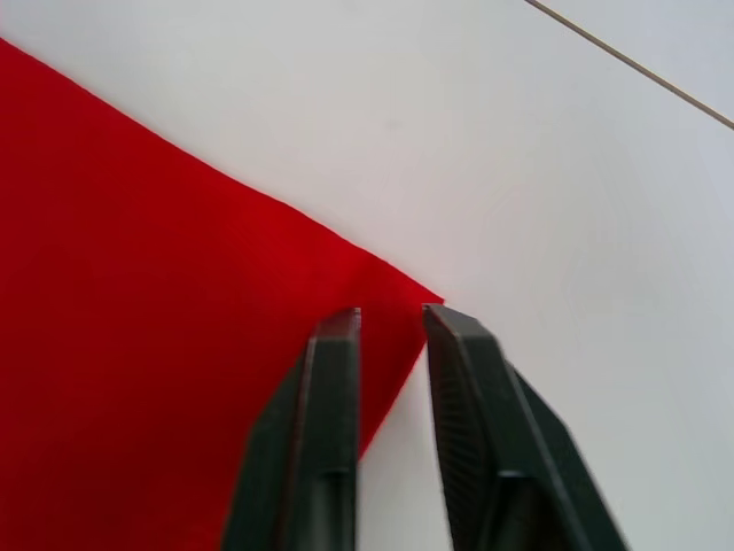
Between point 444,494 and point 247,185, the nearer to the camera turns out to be point 444,494.
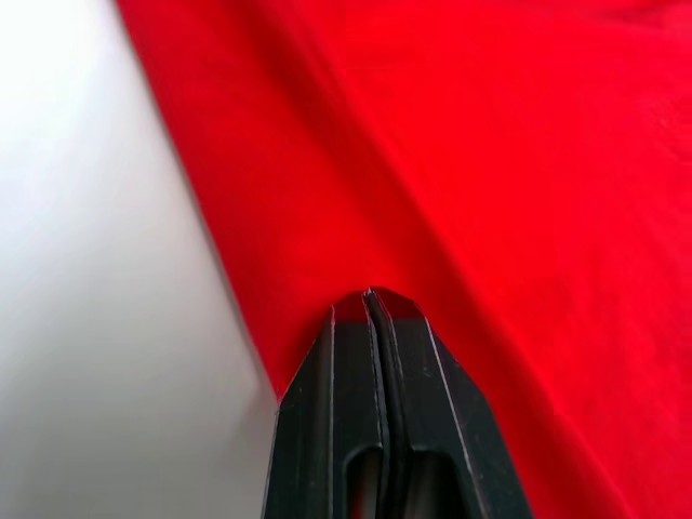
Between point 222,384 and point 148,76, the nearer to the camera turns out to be point 222,384.
